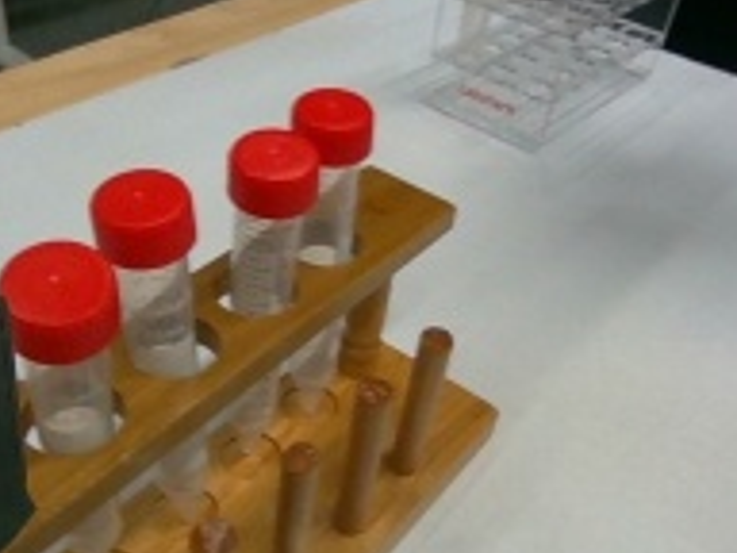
The wooden rack at (289,493) lies at roughly 19.7 cm from the camera.
Seen from the camera, the point at (74,263) lies at a depth of 14.6 cm.
The range from the camera to the point at (232,512) is 24.7 cm.
